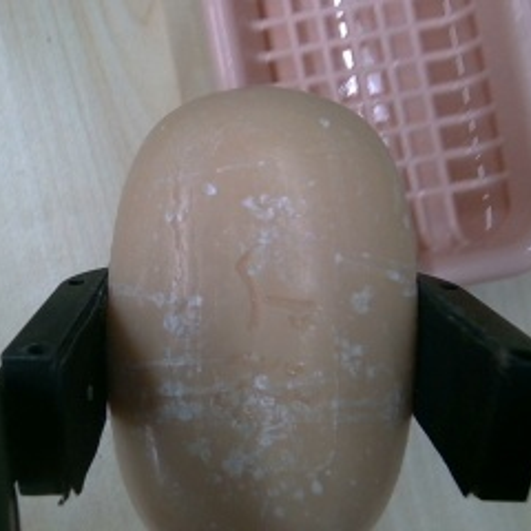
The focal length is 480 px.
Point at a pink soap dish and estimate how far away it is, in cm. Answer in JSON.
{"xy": [434, 65], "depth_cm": 13.5}
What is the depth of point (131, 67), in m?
0.16
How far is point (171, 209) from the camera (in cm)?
7.4
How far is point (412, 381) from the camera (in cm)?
8.3
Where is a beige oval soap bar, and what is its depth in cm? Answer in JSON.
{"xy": [262, 313], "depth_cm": 7.2}
